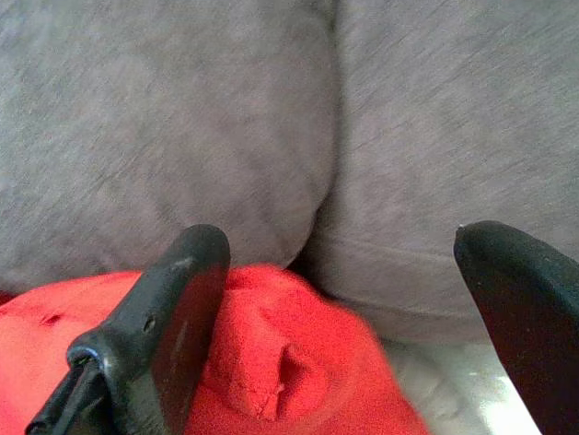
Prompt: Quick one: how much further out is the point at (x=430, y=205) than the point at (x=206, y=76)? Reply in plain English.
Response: It's 22 mm deeper.

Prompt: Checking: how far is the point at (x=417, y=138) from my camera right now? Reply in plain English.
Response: 168 mm from the camera.

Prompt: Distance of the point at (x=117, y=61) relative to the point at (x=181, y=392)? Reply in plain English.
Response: I'd say 121 mm.

